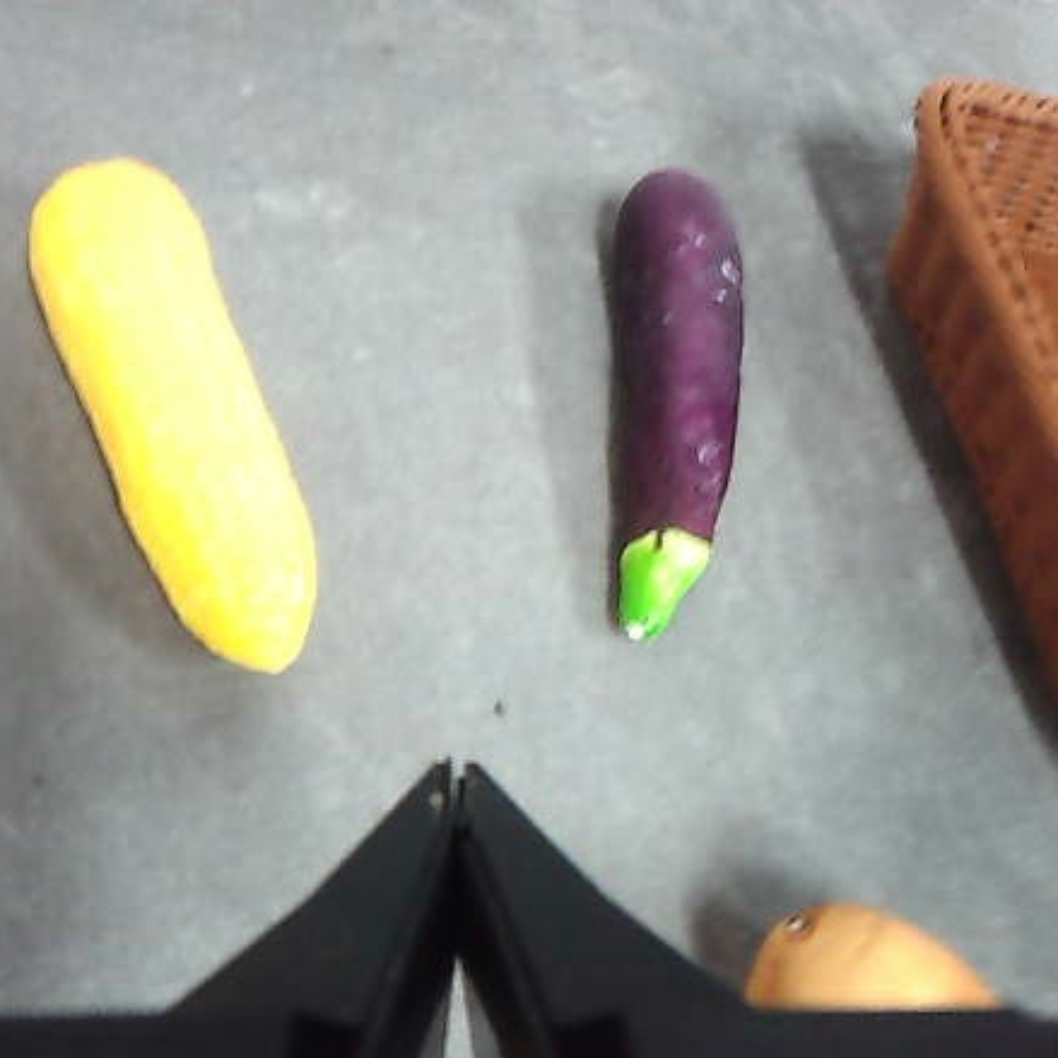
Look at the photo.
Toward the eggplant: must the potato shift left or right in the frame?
Left.
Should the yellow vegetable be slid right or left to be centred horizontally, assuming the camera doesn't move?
Right.
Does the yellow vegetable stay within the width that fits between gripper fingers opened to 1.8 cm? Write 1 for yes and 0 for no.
0
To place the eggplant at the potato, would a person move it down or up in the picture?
Down.
